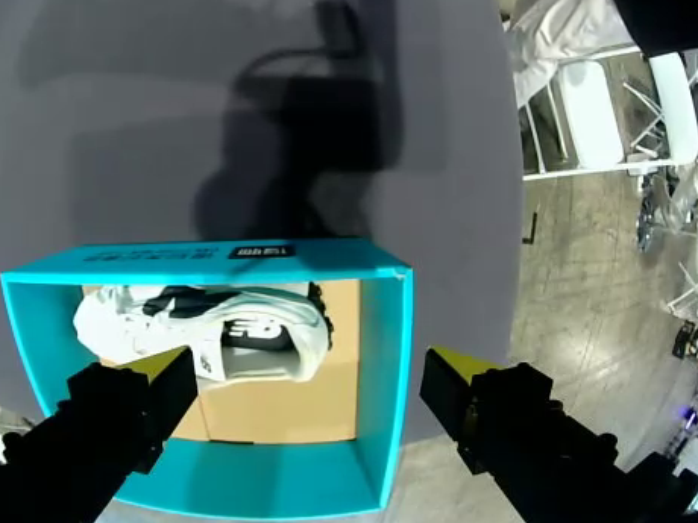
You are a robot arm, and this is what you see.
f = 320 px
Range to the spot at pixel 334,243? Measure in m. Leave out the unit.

0.329

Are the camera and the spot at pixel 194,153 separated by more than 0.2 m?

yes

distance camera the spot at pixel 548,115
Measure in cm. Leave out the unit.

123.5

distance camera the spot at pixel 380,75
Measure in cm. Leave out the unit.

32.8

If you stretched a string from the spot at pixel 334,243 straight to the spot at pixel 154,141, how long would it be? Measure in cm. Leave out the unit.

23.5

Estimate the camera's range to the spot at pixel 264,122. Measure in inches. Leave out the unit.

12.4

